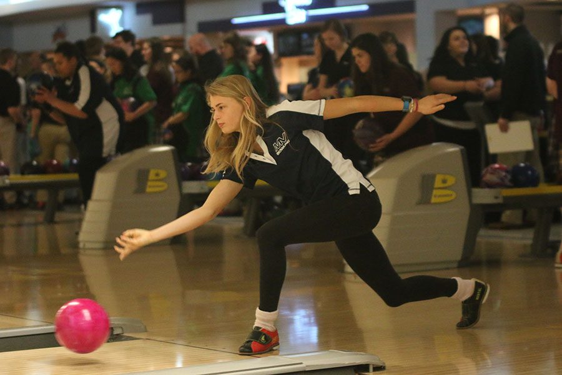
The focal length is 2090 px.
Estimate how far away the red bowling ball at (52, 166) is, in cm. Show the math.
Edge pixels: (43, 166), (62, 166)
Physical size ≈ 19.1 cm
Size in the image = 62 − 43 = 19 px
Depth = focal length × physical size / size in the image = 2090 × 19.1 / 19 = 2101.0 cm
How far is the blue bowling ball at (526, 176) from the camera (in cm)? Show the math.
Edge pixels: (510, 175), (539, 175)
Physical size ≈ 19.2 cm
Size in the image = 539 − 510 = 29 px
Depth = focal length × physical size / size in the image = 2090 × 19.2 / 29 = 1383.7 cm
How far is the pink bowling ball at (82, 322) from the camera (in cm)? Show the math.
Edge pixels: (54, 326), (110, 326)
Physical size ≈ 20.8 cm
Size in the image = 110 − 54 = 56 px
Depth = focal length × physical size / size in the image = 2090 × 20.8 / 56 = 776.3 cm
